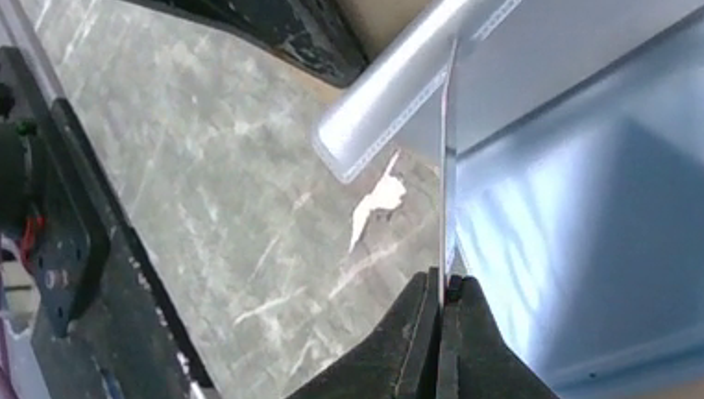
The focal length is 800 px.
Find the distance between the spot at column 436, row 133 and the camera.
The camera is separated from the spot at column 436, row 133 by 18.3 centimeters.

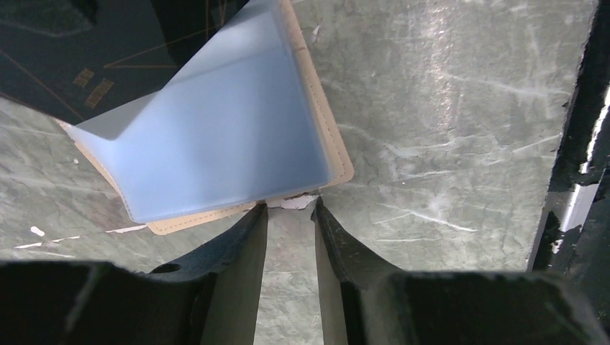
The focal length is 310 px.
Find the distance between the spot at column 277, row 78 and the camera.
The camera is separated from the spot at column 277, row 78 by 11.0 centimeters.

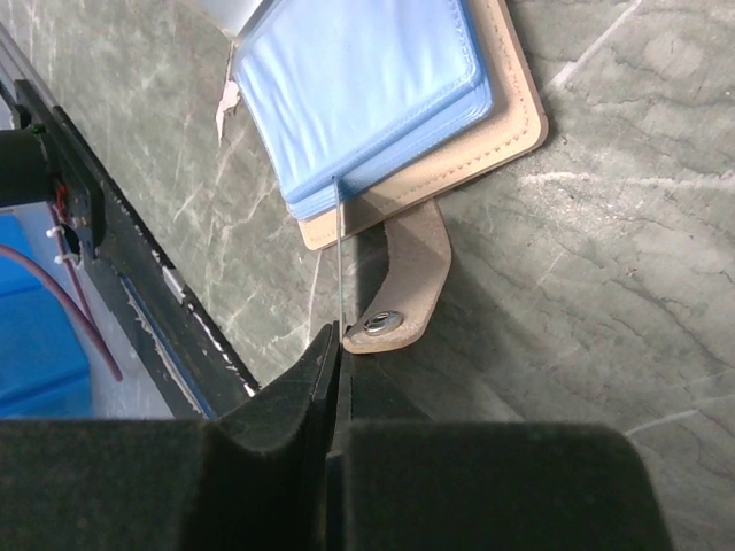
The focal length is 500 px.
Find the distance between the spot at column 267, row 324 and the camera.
The camera is separated from the spot at column 267, row 324 by 23.7 centimeters.

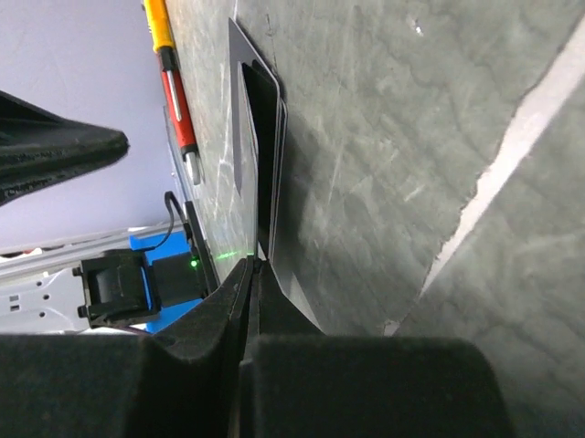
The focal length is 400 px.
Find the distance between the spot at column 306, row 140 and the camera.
The camera is separated from the spot at column 306, row 140 by 11.0 centimeters.

